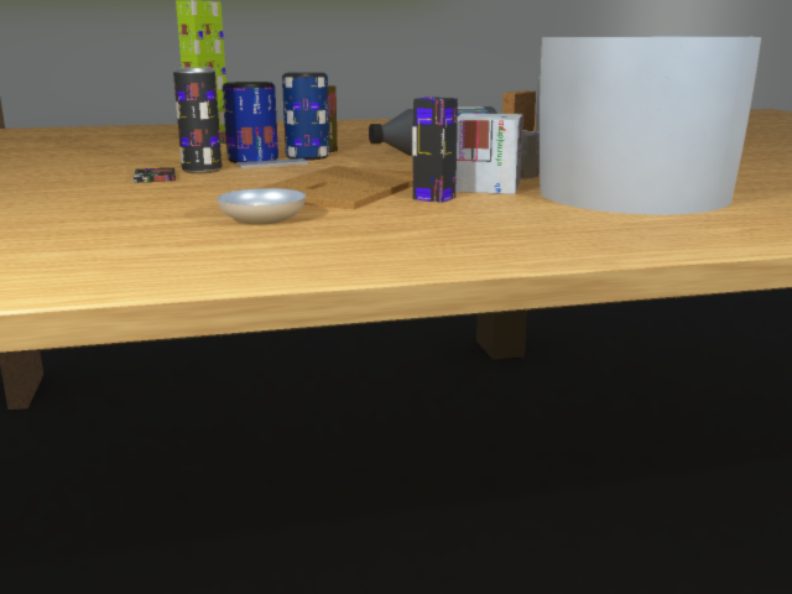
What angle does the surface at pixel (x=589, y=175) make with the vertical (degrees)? 4°.
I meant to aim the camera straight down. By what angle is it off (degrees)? 72°.
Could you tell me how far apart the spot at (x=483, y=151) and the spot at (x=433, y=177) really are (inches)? 3.2 inches.
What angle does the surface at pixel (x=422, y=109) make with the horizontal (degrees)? 90°.
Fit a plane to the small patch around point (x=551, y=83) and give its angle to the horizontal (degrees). 89°.
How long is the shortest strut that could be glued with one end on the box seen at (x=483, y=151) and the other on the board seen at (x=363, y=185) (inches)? 1.5 inches.
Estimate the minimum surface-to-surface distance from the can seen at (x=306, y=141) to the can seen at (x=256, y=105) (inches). 0.5 inches.
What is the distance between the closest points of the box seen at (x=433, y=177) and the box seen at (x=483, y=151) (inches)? 1.2 inches.
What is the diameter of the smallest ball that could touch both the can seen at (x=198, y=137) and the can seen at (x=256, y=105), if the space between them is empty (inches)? 1.7 inches.
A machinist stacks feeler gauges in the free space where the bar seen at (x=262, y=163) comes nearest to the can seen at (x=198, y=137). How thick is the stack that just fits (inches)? 1.0 inches.
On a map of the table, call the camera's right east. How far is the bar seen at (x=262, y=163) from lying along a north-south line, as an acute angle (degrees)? 68°.
